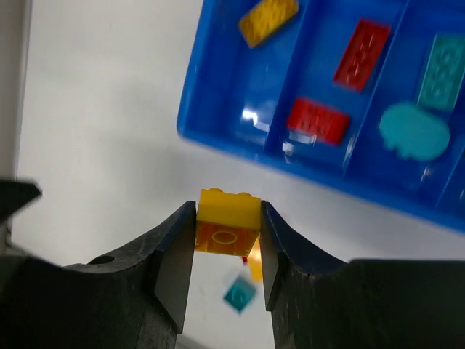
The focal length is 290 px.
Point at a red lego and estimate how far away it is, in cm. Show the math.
Pixel: (310, 118)
Endpoints: (290, 111), (345, 131)
Span in pixels = √((345 - 290)² + (131 - 111)²) = 59 px
True span ≈ 5.9 cm
Depth = focal length × true span / span in pixels = 290 × 5.9 / 59 = 29.0 cm
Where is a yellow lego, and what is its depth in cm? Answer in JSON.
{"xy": [228, 217], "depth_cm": 13.7}
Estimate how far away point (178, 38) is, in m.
0.371
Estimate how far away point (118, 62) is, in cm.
40.5
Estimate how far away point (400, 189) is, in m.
0.306
